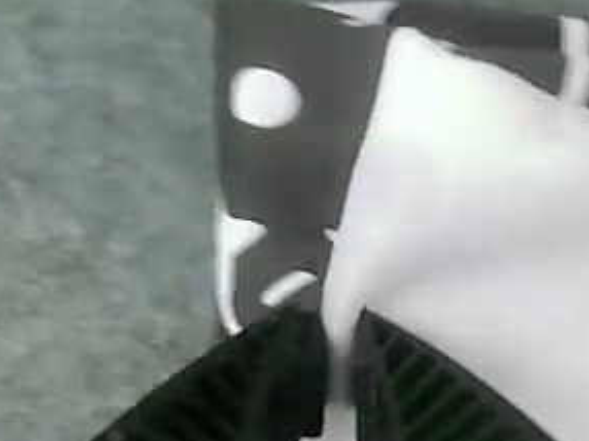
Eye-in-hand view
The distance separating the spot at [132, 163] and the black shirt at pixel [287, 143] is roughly 0.037 meters.
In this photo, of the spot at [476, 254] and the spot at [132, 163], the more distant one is the spot at [132, 163].
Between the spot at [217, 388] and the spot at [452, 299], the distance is 0.053 meters.
